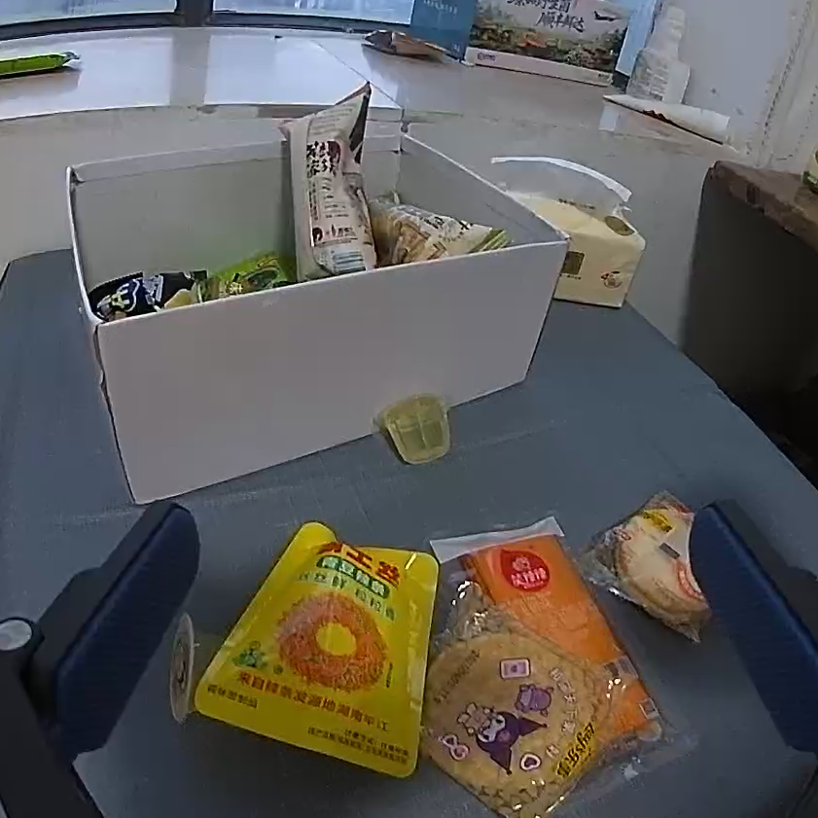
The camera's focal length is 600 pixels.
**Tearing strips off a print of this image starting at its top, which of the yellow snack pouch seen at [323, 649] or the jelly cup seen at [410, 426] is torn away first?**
the jelly cup

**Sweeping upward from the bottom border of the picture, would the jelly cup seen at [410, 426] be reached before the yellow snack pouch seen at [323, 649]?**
no

